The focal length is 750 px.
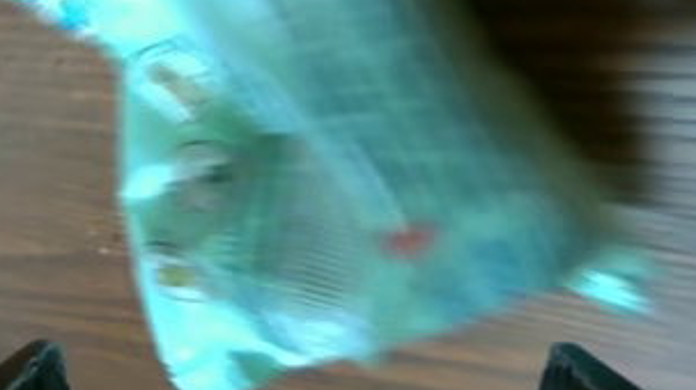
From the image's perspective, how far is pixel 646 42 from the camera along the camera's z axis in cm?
10.6

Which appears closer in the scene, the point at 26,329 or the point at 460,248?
the point at 460,248

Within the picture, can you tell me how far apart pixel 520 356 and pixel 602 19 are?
8.6 centimetres

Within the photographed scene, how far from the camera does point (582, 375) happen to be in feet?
0.282

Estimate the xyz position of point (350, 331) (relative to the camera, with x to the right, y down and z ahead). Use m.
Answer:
(0.000, 0.020, 0.112)

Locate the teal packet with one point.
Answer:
(285,92)

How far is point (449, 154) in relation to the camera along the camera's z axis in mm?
103

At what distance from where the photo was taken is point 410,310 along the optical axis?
0.365ft

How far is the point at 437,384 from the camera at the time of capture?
188mm

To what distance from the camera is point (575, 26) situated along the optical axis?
4.27 inches

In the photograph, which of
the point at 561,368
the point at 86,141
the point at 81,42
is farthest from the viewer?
the point at 86,141

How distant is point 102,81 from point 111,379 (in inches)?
6.06

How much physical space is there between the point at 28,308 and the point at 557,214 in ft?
0.712

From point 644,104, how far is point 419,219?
3.9 centimetres

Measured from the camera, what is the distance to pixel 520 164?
109 mm

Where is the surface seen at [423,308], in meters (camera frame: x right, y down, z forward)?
(0.011, 0.016, 0.112)

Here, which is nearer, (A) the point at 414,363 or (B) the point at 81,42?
(B) the point at 81,42

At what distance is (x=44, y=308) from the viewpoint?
26.2cm
